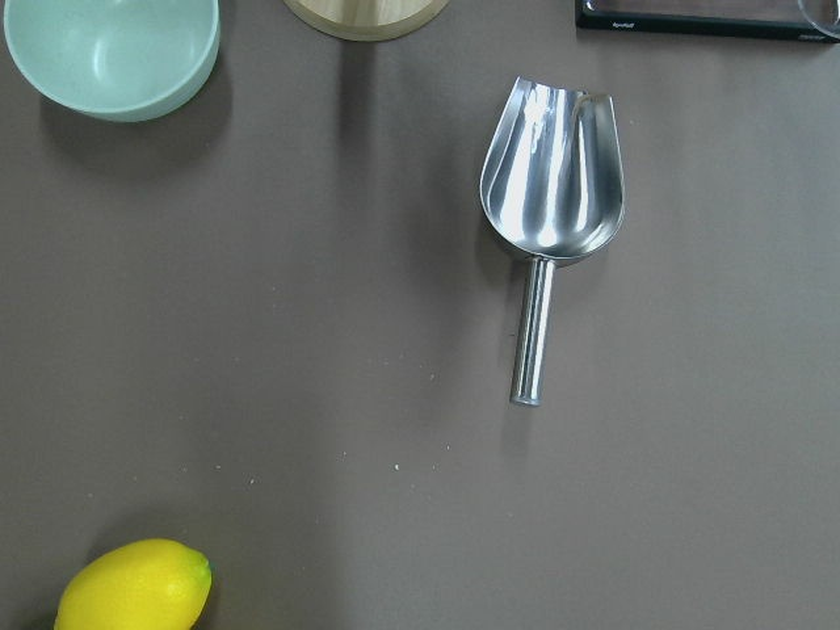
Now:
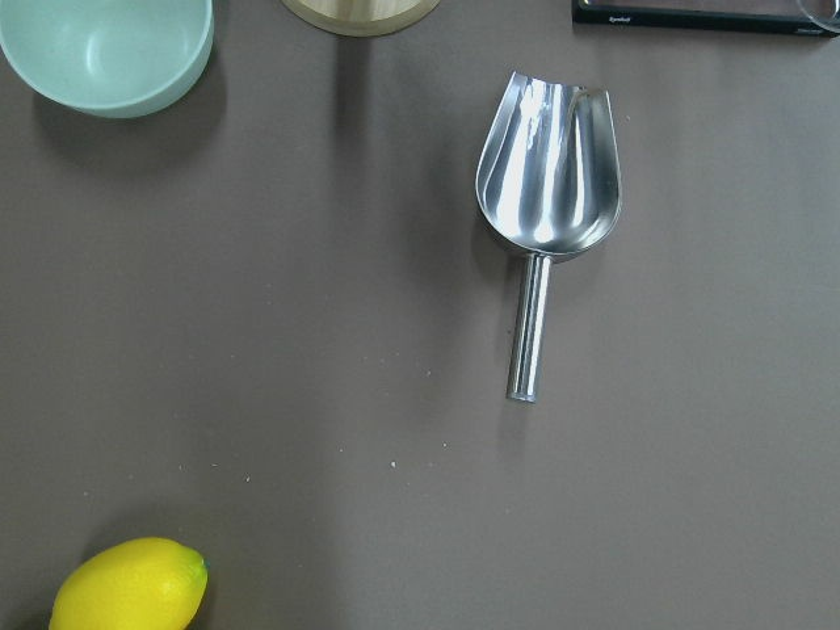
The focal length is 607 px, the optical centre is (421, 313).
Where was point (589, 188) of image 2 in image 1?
[593, 193]
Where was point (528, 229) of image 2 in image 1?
[531, 233]
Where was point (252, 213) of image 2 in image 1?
[257, 216]
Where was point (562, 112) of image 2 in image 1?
[566, 116]
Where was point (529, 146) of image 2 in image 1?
[533, 150]
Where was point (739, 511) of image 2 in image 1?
[742, 515]
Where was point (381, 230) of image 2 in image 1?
[385, 233]
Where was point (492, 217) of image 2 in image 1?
[496, 221]
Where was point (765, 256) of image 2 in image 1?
[768, 260]
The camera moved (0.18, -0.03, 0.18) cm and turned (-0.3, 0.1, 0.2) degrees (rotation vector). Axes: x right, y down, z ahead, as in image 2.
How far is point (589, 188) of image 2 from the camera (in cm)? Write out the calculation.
Match in image 1: (593, 193)
Lens distortion: small
Corrected for the turn = (593, 193) rotated by (0.3, -0.1, -0.2) degrees = (592, 189)
Parallax in x = 592 - 589 = 3 px, too small to triangulate
Estimated depth ≈ 41.1 cm
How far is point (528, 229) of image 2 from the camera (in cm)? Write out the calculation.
Match in image 1: (531, 233)
Lens distortion: small
Corrected for the turn = (531, 233) rotated by (0.3, -0.1, -0.2) degrees = (530, 229)
Parallax in x = 530 - 528 = 2 px, too small to triangulate
Estimated depth ≈ 41.0 cm
